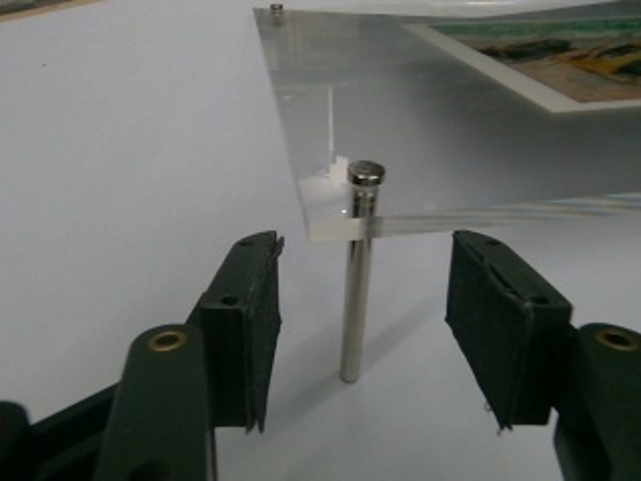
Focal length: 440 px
The metal leg @ (357,301) — depth?
97 mm.

Is pixel (255,229) more distant from the camera than 72 mm?
Yes.

Seen from the camera, which is farther off, pixel (445,337) or pixel (3,77)?
Pixel (3,77).

whether pixel (97,419) is farther from the viewer than pixel (383,367)
No.

Say which is more distant from the camera: pixel (93,317) or pixel (143,85).
Pixel (143,85).

